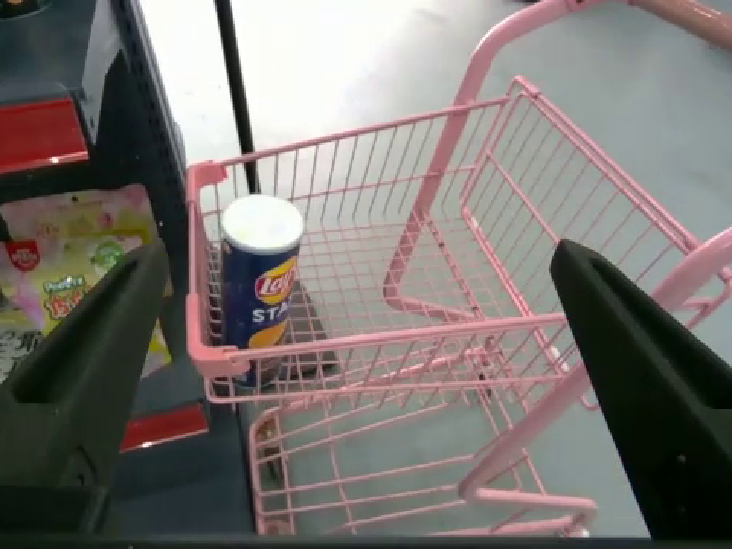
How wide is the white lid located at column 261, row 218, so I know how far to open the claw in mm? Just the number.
66
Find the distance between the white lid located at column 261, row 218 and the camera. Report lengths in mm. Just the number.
402
